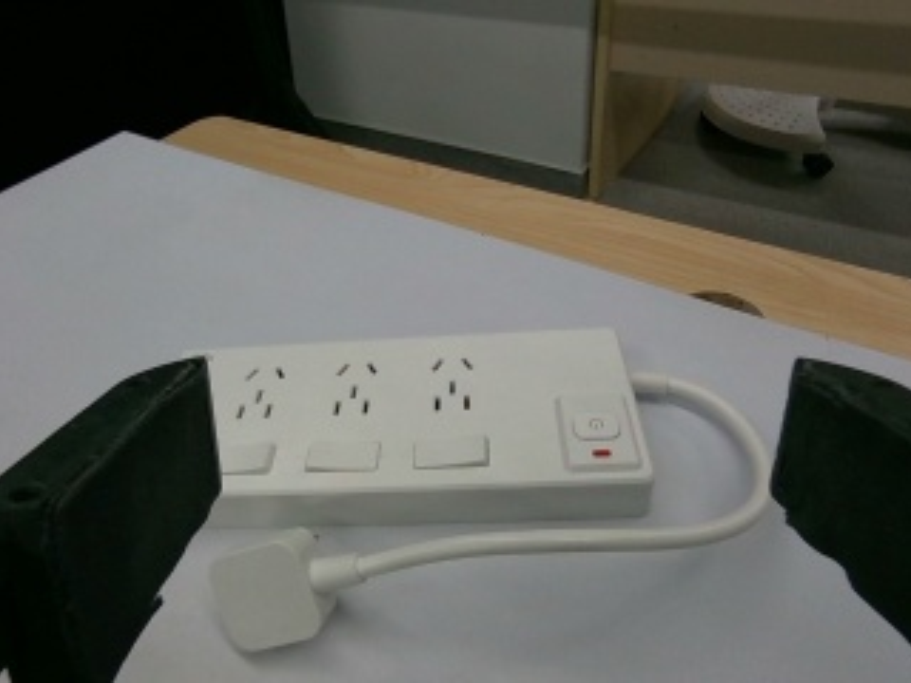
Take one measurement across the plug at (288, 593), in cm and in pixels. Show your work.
Actual span ≈ 3.6 cm
Edge pixels: (270, 537), (303, 637)
Span in the image = √((303 − 270)² + (637 − 537)²) = 105 px
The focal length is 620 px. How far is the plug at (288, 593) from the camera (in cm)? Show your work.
Depth = focal length × actual span ÷ span in the image = 620 × 3.6 ÷ 105 = 21.3 cm
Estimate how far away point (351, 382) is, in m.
0.281
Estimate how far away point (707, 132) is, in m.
1.741
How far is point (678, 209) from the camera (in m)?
1.481
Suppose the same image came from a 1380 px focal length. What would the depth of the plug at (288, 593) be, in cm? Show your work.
Depth = focal length × actual span ÷ span in the image = 1380 × 3.6 ÷ 105 = 47.3 cm
